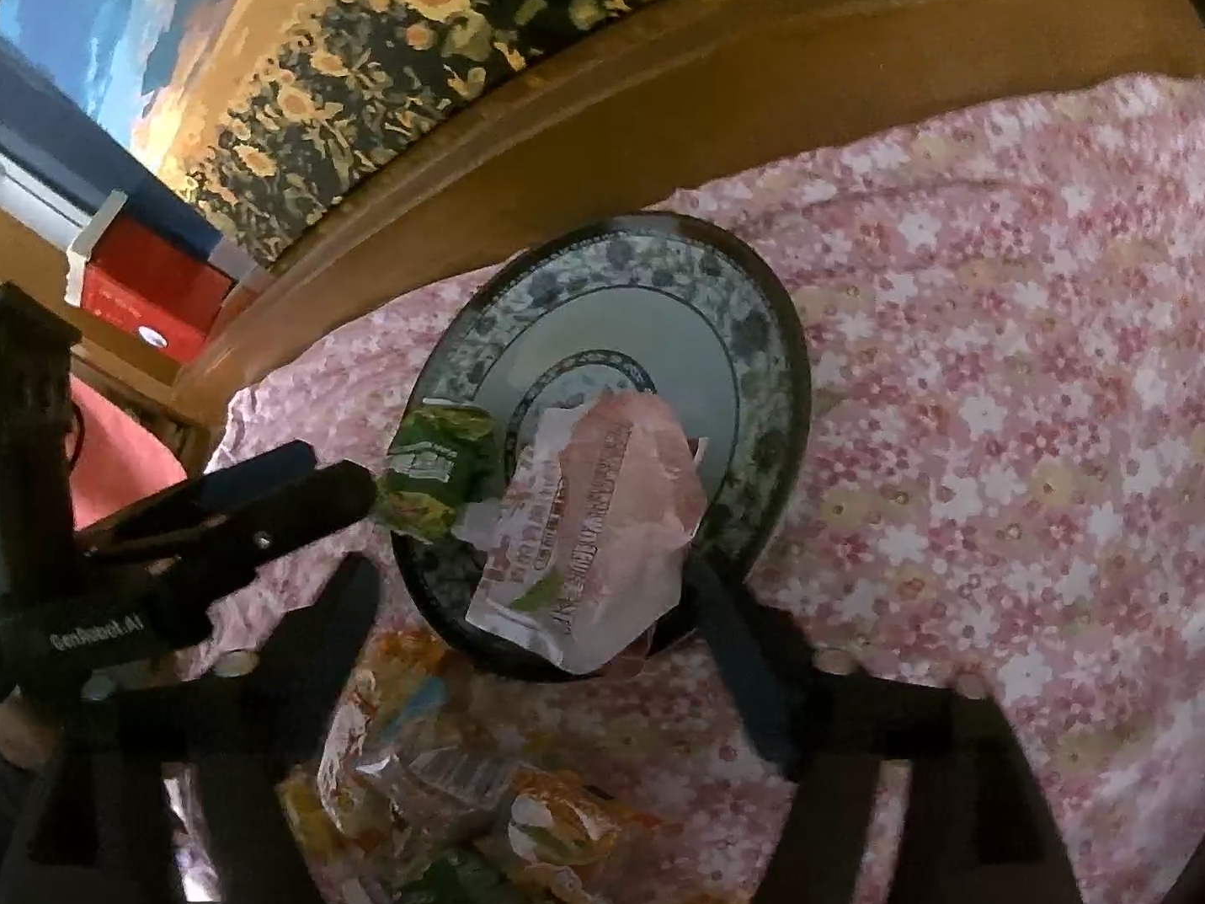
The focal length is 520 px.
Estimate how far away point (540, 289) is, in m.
0.227
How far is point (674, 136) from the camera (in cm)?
16.3
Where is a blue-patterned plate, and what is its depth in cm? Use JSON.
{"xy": [652, 302], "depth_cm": 18.8}
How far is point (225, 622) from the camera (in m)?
0.320
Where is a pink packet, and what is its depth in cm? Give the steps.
Position in the image: (605, 500)
Edge pixels: (555, 664), (639, 393)
Apparent size = sqrt((639 - 555)^2 + (664 - 393)^2) = 284 px
Actual size ≈ 7.0 cm
Distance from the camera = focal length * actual size / apparent size = 520 * 7.0 / 284 = 12.8 cm
